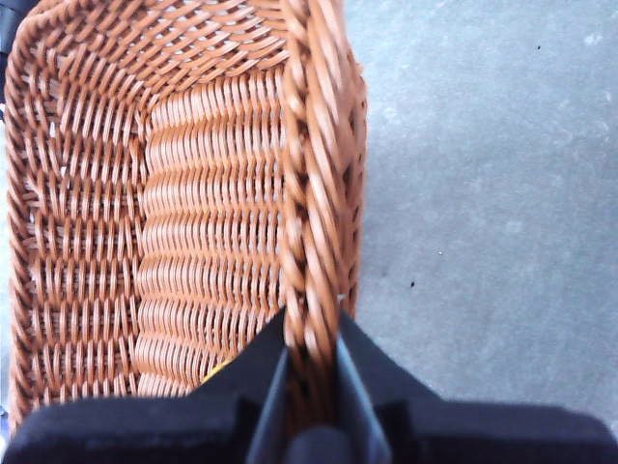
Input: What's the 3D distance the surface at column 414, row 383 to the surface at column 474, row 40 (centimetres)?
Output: About 40.8 cm.
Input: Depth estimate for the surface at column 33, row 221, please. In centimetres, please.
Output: 22.9 cm, roughly.
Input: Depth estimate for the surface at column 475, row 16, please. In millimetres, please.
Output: 423 mm.
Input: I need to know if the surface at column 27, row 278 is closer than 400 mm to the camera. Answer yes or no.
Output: yes
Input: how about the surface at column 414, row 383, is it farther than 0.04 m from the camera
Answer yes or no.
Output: yes
